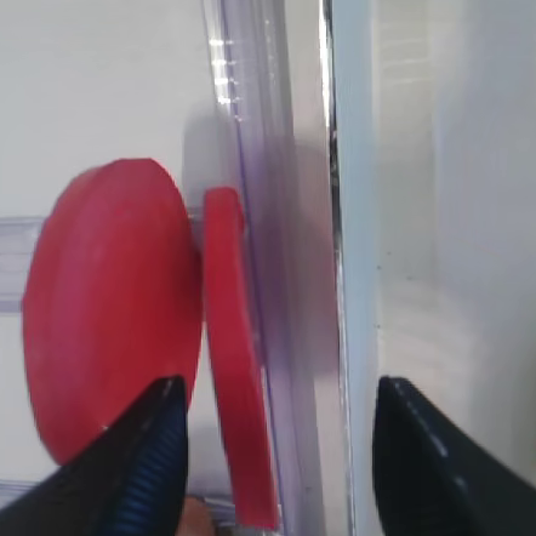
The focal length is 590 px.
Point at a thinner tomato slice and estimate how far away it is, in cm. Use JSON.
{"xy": [238, 399], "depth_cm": 11.7}
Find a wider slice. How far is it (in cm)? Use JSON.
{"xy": [112, 328], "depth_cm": 12.8}
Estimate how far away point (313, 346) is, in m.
0.20
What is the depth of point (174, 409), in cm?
10.5
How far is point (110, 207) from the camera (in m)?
0.13
